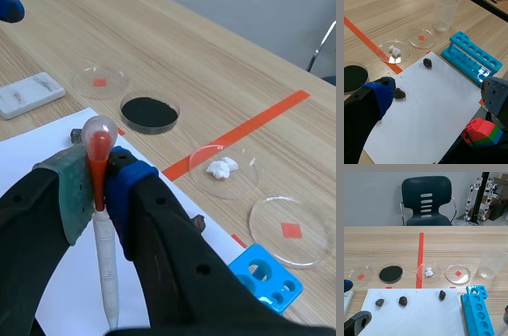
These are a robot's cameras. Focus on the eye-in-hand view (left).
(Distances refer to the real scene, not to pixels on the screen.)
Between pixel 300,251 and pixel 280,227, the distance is 3.3 cm.
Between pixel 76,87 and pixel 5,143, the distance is 15.8 cm.
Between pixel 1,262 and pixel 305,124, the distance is 54.1 cm.
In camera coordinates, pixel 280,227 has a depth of 41.0 cm.
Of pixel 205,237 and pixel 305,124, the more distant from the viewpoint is pixel 305,124.
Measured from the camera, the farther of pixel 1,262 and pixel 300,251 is pixel 300,251.
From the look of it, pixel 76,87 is 54.0 cm from the camera.
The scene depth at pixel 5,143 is 43.7 cm.
